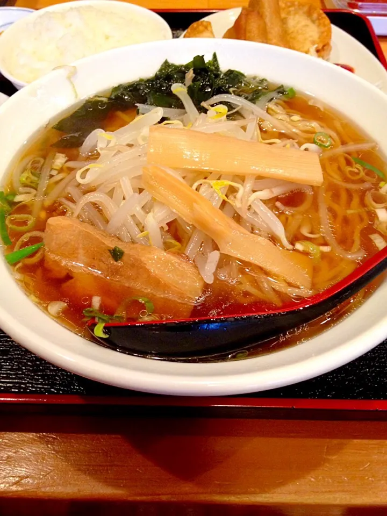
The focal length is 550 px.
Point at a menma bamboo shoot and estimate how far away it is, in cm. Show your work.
Position in the image: (231, 156)
Opposite edges: (149, 143), (321, 171)
Size in pixels = √((321 − 149)² + (171 − 143)²) = 174 px
True size ≈ 8.4 cm
Depth = focal length × true size / size in pixels = 550 × 8.4 / 174 = 26.6 cm
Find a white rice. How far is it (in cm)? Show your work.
Position in the image: (73, 38)
Opposite edges: (5, 59), (155, 21)
Size in pixels = √((155 − 5)² + (59 − 21)²) = 155 px
True size ≈ 10.9 cm
Depth = focal length × true size / size in pixels = 550 × 10.9 / 155 = 38.7 cm
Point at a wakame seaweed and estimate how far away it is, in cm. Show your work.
Position in the image: (164, 94)
Opposite edges: (54, 125), (283, 86)
Size in pixels = √((283 − 54)² + (125 − 86)²) = 232 px
True size ≈ 13.8 cm
Depth = focal length × true size / size in pixels = 550 × 13.8 / 232 = 32.7 cm
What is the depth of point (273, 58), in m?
0.332
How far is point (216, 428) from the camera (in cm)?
24.7
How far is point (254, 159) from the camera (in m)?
0.264
